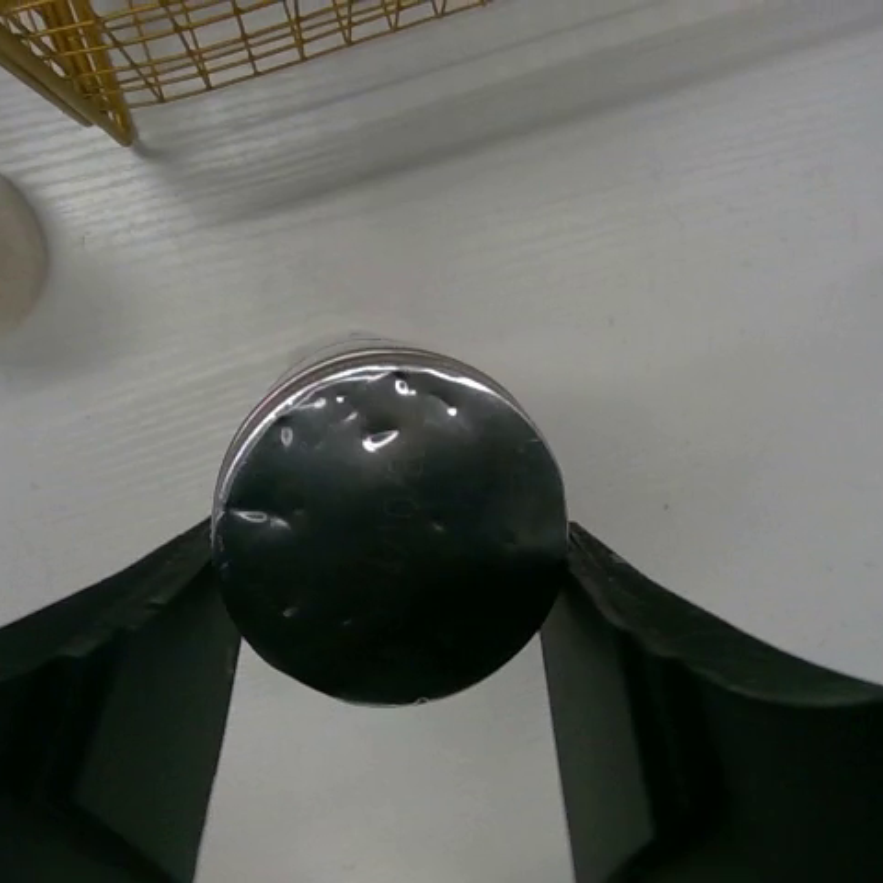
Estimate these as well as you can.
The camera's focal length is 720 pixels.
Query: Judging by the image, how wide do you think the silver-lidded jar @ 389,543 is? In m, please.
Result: About 0.056 m
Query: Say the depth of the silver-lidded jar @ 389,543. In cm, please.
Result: About 11.3 cm
